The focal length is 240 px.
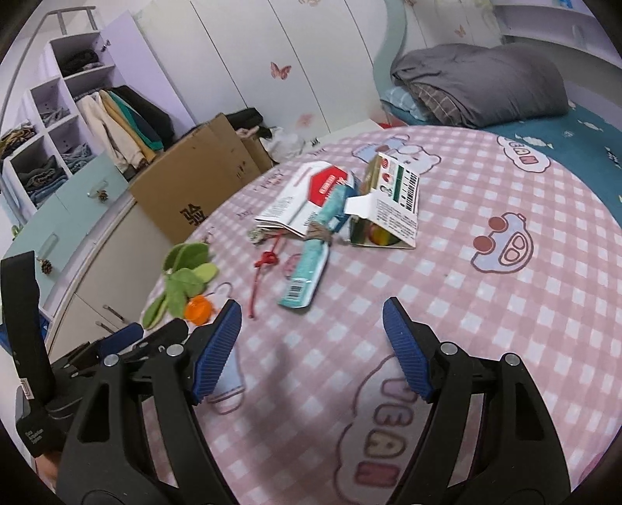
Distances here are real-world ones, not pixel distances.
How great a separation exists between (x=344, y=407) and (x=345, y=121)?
151.5cm

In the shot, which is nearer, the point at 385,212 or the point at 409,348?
the point at 409,348

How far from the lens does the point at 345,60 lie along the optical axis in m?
1.10

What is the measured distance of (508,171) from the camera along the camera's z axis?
0.577ft

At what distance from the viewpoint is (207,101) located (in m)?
1.20

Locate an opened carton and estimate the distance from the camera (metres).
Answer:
(389,210), 0.173 metres

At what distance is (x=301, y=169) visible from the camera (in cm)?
28.8

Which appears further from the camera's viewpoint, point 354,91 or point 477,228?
point 354,91

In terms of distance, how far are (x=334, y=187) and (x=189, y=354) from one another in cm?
22.3

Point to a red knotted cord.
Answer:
(269, 258)

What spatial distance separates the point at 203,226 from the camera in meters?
0.37

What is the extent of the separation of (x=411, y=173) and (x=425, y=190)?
0.089ft

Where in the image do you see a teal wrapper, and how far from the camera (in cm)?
(307, 272), 18.7 cm

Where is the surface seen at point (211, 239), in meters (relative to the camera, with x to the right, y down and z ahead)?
(-0.145, 0.000, 0.325)

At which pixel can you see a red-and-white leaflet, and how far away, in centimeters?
(307, 194), 25.0 centimeters

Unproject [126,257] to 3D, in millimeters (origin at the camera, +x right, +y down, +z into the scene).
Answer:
(-735, 73, 735)

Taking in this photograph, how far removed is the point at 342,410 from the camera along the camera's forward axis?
0.11 meters

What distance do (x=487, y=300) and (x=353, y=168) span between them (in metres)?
0.23

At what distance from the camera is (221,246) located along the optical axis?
29.7cm

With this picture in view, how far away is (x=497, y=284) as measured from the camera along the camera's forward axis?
4.71 inches

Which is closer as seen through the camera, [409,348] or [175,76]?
[409,348]
